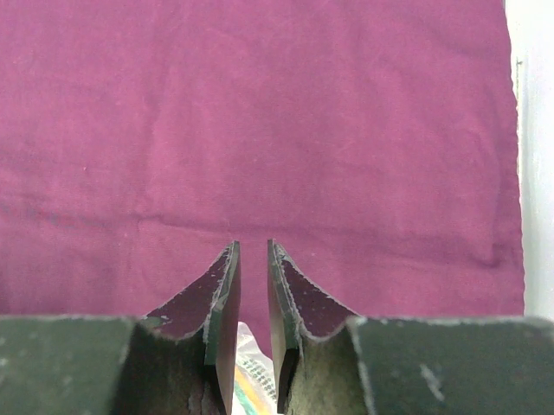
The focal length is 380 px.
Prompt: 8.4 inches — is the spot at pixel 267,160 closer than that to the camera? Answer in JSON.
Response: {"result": false}

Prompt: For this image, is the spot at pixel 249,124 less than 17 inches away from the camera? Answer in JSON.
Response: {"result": true}

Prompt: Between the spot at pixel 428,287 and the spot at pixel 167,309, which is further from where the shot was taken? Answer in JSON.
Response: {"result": "spot at pixel 428,287"}

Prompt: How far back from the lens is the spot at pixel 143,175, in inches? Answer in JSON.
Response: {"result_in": 10.8}

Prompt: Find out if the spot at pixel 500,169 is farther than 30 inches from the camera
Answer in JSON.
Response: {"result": false}

